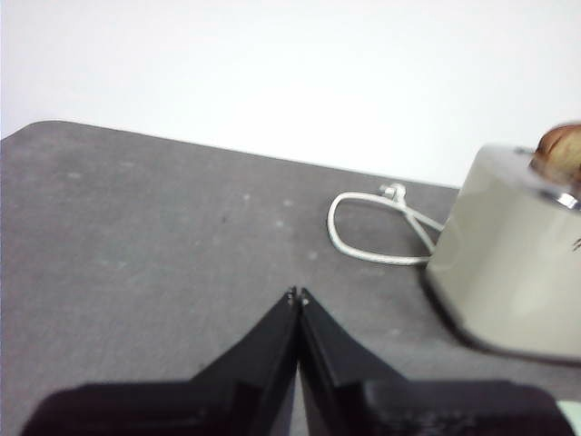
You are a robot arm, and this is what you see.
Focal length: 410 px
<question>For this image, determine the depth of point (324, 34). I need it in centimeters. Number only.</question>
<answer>72.4</answer>
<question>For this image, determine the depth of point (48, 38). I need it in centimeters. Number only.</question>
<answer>67.0</answer>
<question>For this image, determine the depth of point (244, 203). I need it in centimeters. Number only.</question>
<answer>61.9</answer>
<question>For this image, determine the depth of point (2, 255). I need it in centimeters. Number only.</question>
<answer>40.5</answer>
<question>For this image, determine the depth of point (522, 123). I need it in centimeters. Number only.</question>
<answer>85.4</answer>
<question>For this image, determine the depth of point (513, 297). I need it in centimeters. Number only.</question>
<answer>39.0</answer>
